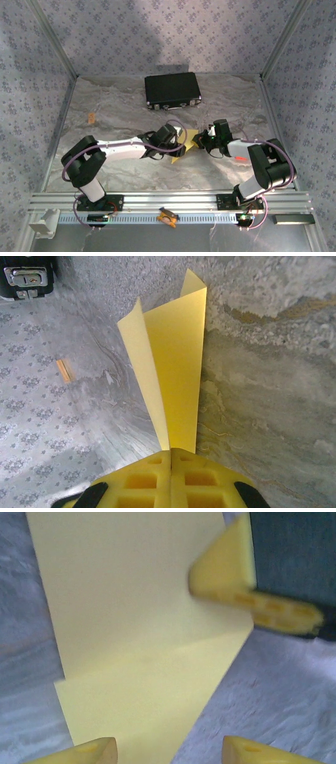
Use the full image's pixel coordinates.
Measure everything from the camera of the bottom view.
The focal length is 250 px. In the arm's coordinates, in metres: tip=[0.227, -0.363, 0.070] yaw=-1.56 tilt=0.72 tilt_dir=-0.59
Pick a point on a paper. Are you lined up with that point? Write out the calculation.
Paper: at (137, 633)
Going straight down, the gripper lands at: (135, 733)
Gap right in the image ≈ 0.000 m
Gap up in the image ≈ 0.053 m
Image right, in the arm's axes = (cos(yaw), sin(yaw)) = (cos(-1.56), sin(-1.56)) = (0.011, -1.000)
Image up, in the arm's axes = (-sin(yaw), cos(yaw)) = (1.000, 0.011)
Move = gap right * image right + gap up * image up = 0.000 * (0.011, -1.000) + 0.053 * (1.000, 0.011) = (0.053, 0.001) m
New position = tip + move = (0.227, -0.363) + (0.053, 0.001) = (0.280, -0.362) m
Length of the move = sqrt(0.053^2 + 0.001^2) = 0.053 m
Lined up (within 0.02 m)? 0.053 >= 0.02, so no
